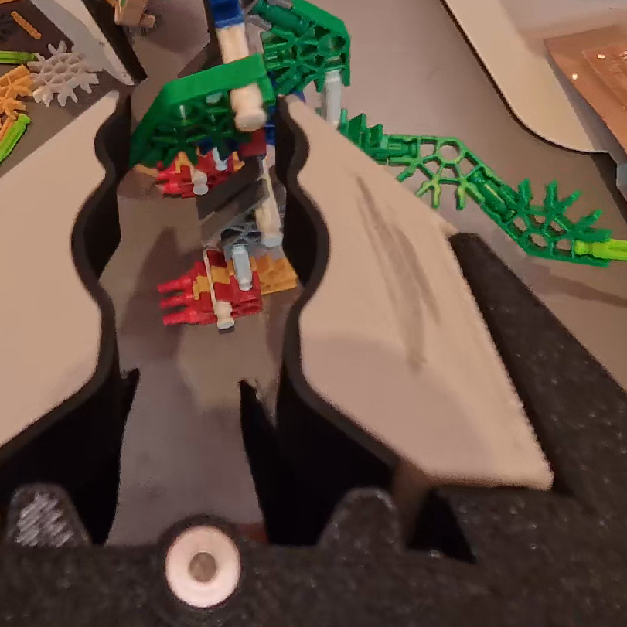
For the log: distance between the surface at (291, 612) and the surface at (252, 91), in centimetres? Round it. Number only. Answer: 9
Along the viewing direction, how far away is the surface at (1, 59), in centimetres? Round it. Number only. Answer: 27
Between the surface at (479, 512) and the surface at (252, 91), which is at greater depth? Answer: surface at (252, 91)
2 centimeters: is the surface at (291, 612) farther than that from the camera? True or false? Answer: True.
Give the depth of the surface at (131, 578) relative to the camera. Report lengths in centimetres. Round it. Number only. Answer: 6
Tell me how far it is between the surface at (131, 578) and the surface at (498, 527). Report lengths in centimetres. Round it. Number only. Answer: 3
